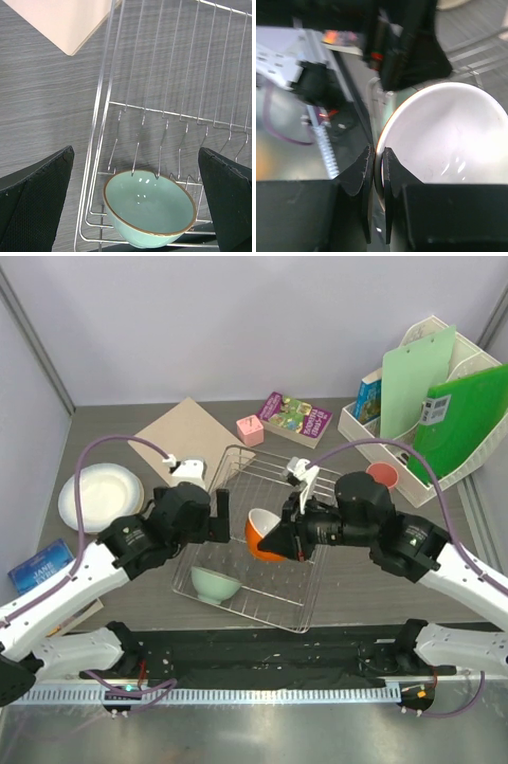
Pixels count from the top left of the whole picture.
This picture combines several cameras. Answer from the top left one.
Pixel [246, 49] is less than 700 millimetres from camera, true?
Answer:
yes
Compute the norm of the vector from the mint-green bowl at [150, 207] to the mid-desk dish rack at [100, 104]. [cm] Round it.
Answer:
It comes to 18 centimetres.
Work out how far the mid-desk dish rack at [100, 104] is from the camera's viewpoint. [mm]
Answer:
Roughly 344 millimetres from the viewpoint.
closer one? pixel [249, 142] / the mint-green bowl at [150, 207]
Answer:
The mint-green bowl at [150, 207] is closer to the camera.
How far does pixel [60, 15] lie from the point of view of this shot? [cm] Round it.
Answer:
34 centimetres from the camera.
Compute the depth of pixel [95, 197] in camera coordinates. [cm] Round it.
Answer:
It's 34 centimetres away.
